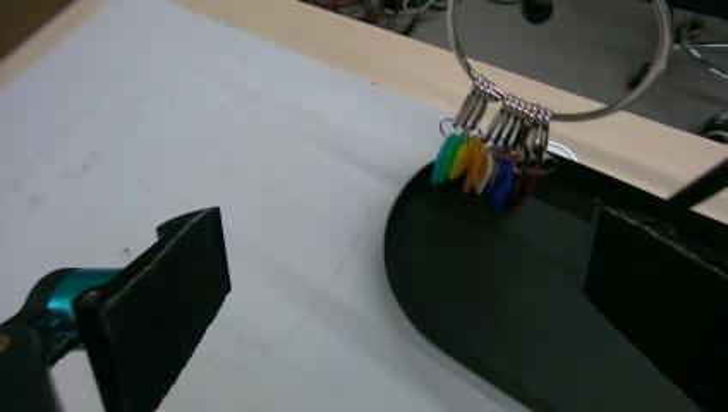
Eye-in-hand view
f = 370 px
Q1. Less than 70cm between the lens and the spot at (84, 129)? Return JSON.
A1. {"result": true}

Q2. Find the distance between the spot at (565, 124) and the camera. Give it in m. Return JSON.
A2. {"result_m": 0.317}

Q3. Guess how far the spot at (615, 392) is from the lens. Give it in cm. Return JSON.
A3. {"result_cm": 22.0}

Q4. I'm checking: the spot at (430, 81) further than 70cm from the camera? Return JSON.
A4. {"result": false}

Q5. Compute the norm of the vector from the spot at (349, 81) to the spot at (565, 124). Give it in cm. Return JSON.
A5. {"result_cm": 19.5}

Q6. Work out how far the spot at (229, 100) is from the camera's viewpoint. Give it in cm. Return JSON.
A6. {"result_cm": 36.4}

